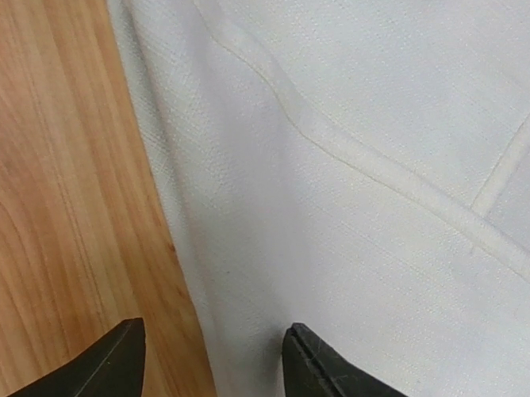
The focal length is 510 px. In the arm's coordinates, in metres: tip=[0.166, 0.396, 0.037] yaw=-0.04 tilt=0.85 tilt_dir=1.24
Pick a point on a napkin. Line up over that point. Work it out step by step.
Napkin: pixel (451, 170)
Going straight down, the gripper lands at: (192, 322)
Error right in the image ~ 0.100 m
Error up in the image ~ 0.052 m
Image right, in the arm's axes = (cos(yaw), sin(yaw)) = (cos(-0.04), sin(-0.04)) = (0.999, -0.040)
Image up, in the arm's axes = (-sin(yaw), cos(yaw)) = (0.040, 0.999)
Move = error right * image right + error up * image up = 0.100 * (0.999, -0.040) + 0.052 * (0.040, 0.999) = (0.102, 0.048) m
Target = tip + move = (0.166, 0.396) + (0.102, 0.048) = (0.268, 0.444) m
Length of the move = sqrt(0.102**2 + 0.048**2) = 0.113 m
Lined up before the move (within 0.02 m)? 0.113 >= 0.02, so no
